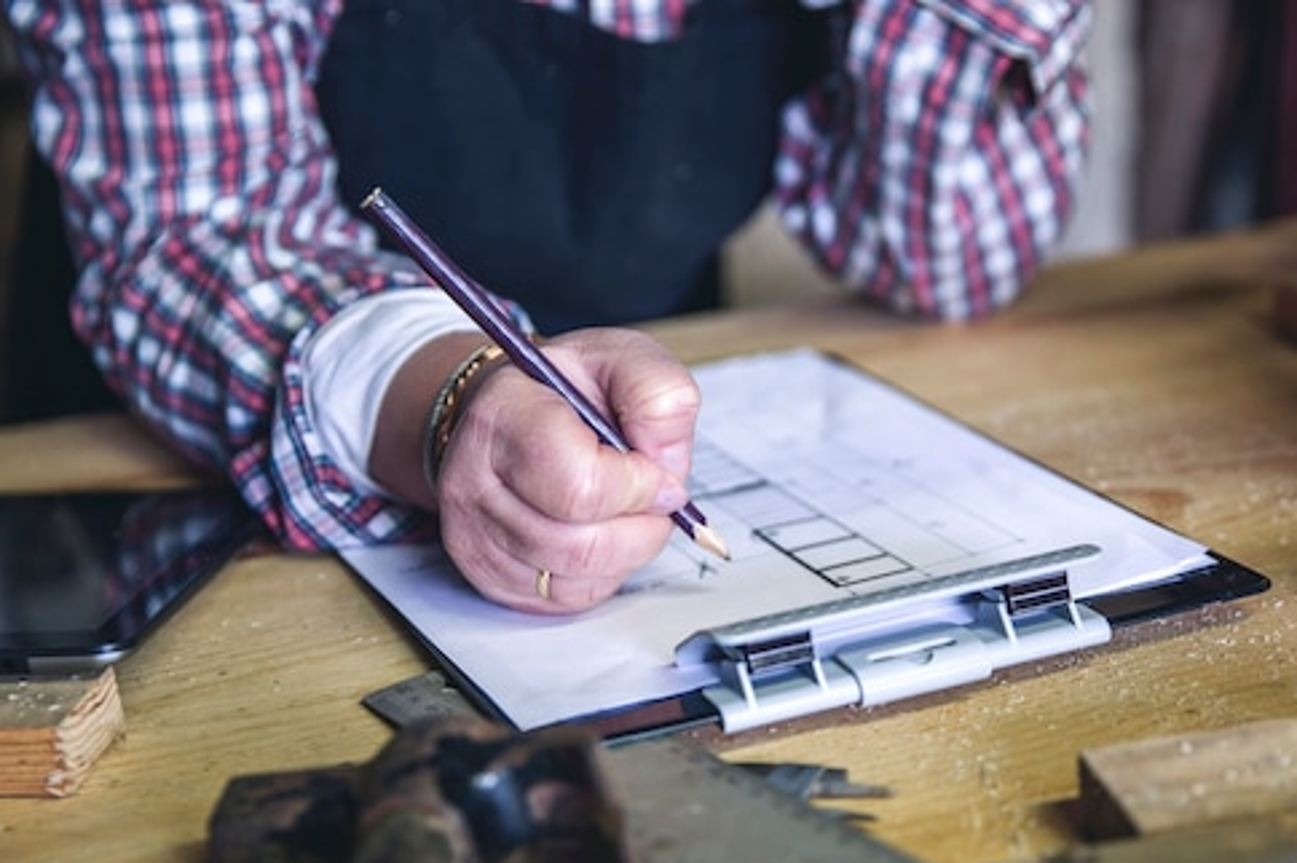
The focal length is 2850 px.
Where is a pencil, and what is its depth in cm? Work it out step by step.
Position in the image: (518, 344)
Edges: (368, 194), (730, 556)
Span in pixels = sqrt((730 - 368)**2 + (556 - 194)**2) = 512 px
Actual span ~ 15.2 cm
Depth = focal length * actual span / span in pixels = 2850 * 15.2 / 512 = 84.6 cm
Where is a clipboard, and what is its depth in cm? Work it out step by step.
Position in the image: (818, 574)
Edges: (416, 631), (1260, 574)
Span in pixels = sqrt((1260 - 416)**2 + (631 - 574)**2) = 846 px
Actual span ~ 25.7 cm
Depth = focal length * actual span / span in pixels = 2850 * 25.7 / 846 = 86.6 cm
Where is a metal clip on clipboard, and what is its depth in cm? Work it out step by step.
Position in the image: (896, 641)
Edges: (681, 663), (1089, 609)
Span in pixels = sqrt((1089 - 681)**2 + (663 - 609)**2) = 412 px
Actual span ~ 11.6 cm
Depth = focal length * actual span / span in pixels = 2850 * 11.6 / 412 = 80.2 cm
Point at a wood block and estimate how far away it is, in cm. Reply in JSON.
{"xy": [1276, 770], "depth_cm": 71.8}
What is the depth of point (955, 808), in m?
0.75
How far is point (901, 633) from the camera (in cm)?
81.2
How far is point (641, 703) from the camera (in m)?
0.79
